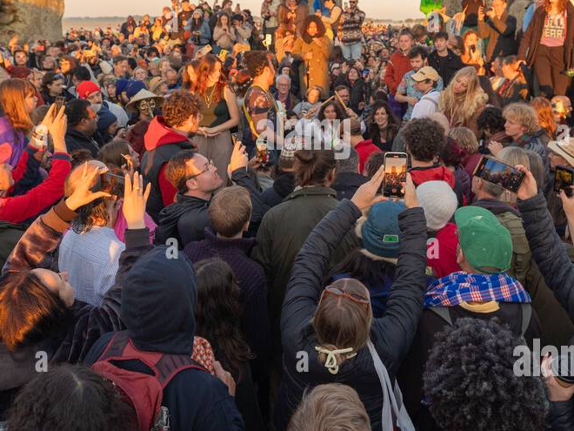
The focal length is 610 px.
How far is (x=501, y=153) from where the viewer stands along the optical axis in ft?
11.9

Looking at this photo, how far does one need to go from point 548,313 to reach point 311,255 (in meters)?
1.40

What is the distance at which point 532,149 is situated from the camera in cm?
482

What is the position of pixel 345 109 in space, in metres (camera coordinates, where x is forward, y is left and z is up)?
(7.72, -0.75, 1.36)

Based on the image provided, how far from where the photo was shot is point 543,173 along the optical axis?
4.18m

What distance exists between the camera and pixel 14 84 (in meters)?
4.68

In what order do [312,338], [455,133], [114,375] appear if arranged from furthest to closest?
[455,133], [312,338], [114,375]

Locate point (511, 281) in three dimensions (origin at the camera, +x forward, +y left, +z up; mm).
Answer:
(2720, -1003, -292)

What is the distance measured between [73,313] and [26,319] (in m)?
0.23

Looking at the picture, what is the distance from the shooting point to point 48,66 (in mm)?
10678

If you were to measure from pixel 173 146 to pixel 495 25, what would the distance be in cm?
669

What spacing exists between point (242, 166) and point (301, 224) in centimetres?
124

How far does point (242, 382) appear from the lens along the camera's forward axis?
115 inches

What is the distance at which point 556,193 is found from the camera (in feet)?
13.3

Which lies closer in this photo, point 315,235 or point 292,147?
point 315,235

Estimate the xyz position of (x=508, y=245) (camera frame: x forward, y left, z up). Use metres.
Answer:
(2.66, -0.97, -0.13)

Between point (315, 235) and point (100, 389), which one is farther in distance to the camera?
point (315, 235)

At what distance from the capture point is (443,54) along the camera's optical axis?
28.2 ft

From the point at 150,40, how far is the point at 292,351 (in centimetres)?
1966

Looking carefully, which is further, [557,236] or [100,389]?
[557,236]

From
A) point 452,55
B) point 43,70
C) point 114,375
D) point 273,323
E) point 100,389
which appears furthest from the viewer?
point 43,70

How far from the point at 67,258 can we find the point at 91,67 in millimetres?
11060

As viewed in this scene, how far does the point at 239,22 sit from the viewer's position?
15872 mm
